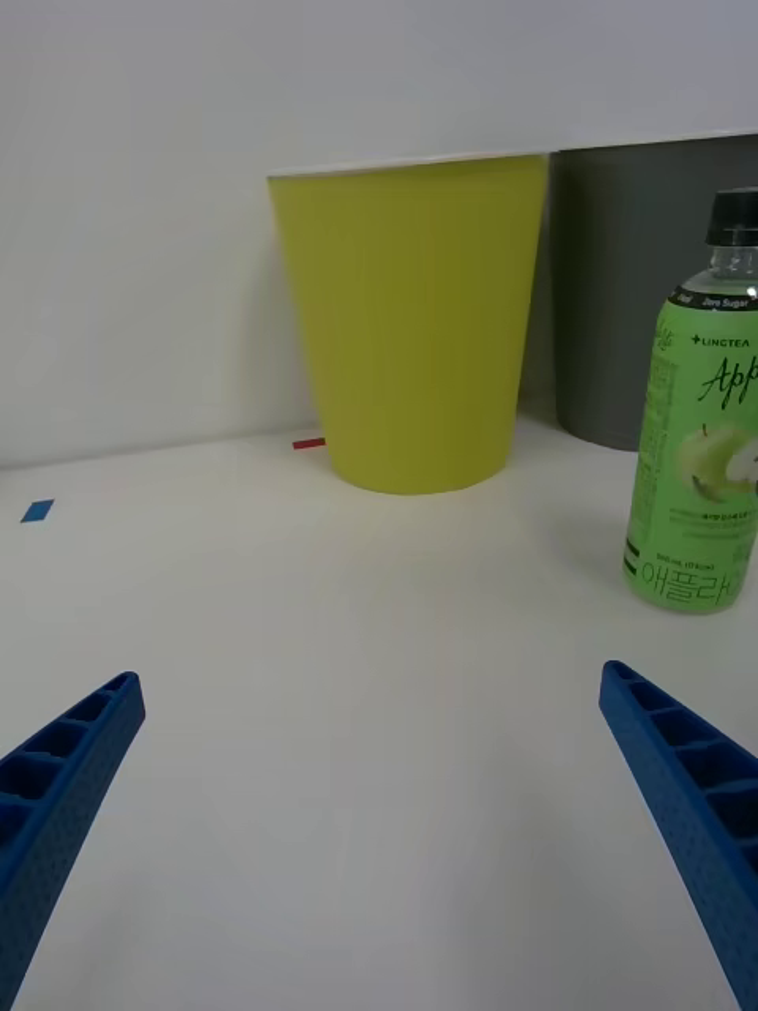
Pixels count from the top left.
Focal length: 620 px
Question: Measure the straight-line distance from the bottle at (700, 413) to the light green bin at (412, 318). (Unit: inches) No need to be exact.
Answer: About 8 inches

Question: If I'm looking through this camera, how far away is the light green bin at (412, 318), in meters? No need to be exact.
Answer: About 0.41 meters

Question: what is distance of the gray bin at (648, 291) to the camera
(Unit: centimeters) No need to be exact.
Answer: About 45 centimeters

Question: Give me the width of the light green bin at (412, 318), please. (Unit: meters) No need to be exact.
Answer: About 0.17 meters

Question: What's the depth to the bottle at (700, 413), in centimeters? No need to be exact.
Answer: About 28 centimeters

